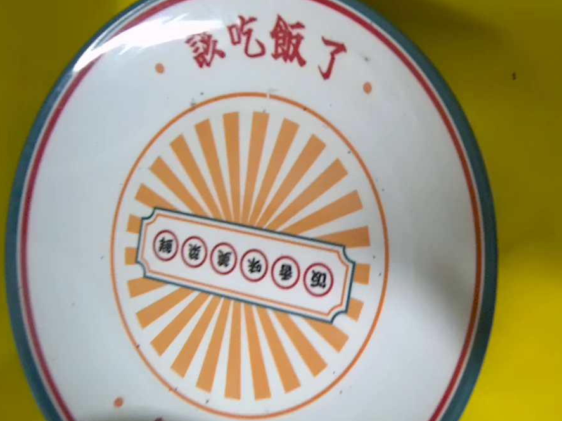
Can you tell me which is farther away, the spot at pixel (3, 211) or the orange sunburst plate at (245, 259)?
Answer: the spot at pixel (3, 211)
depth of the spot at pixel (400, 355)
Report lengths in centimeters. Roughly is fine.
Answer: 15 cm
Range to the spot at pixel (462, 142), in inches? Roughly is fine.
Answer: 5 in
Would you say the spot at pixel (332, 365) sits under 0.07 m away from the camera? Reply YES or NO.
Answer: NO
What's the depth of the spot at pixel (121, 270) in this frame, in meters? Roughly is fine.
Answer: 0.20 m
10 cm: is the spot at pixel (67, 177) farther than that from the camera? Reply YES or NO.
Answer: YES
